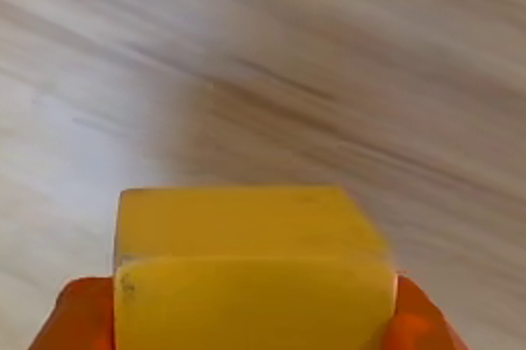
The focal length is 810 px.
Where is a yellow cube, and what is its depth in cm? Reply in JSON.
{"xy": [253, 293], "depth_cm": 12.1}
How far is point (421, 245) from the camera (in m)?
0.209
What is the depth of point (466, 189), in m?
0.203
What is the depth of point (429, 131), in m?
0.198
